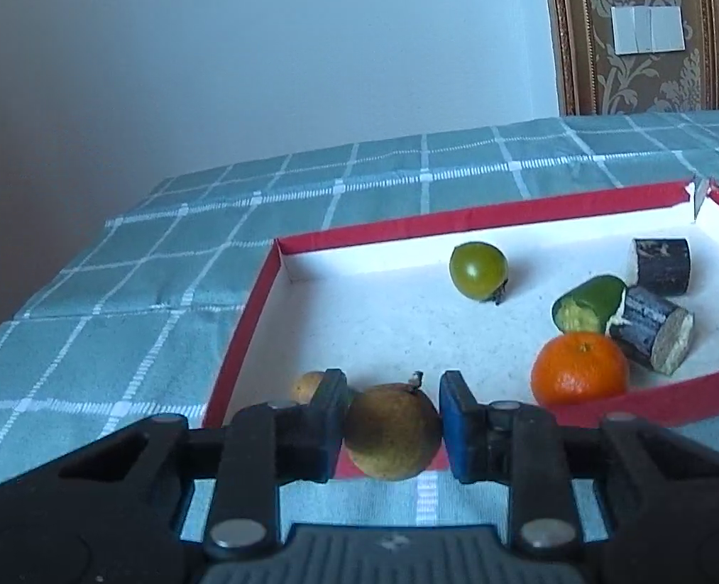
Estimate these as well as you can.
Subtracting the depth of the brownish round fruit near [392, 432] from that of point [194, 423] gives fourteen centimetres.
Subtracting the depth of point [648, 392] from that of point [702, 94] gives sixty-seven centimetres.
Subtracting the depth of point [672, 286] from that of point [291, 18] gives fifty-one centimetres.
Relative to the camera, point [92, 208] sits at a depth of eighty-six centimetres.
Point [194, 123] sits eighty-three centimetres from the camera.
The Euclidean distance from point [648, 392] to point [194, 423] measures twenty-two centimetres.
